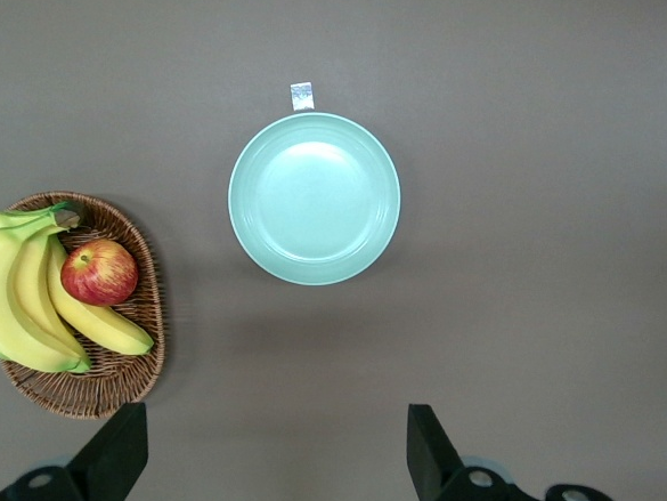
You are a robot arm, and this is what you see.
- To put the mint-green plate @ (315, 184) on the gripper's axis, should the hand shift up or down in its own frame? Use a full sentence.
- To aim directly at the mint-green plate @ (315, 184), the end effector must shift, in its own frame, up.
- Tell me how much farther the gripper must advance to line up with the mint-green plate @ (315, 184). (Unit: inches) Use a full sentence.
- In the pointing direction, the distance still to close between the jaws and the mint-green plate @ (315, 184) is 14.6 inches.
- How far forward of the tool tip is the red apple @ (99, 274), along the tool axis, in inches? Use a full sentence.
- Looking down the gripper's axis, the fingertips are behind the red apple @ (99, 274) by 12.5 inches.
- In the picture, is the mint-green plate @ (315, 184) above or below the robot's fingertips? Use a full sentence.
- The mint-green plate @ (315, 184) appears above the robot's fingertips in the picture.
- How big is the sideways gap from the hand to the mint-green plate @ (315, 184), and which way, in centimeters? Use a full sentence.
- Compared with the fingertips, the mint-green plate @ (315, 184) sits off to the side by 2.0 centimeters right.
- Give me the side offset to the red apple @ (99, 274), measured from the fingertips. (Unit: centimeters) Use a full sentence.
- The side-to-side move that centers the gripper on the red apple @ (99, 274) is 21.6 centimeters left.
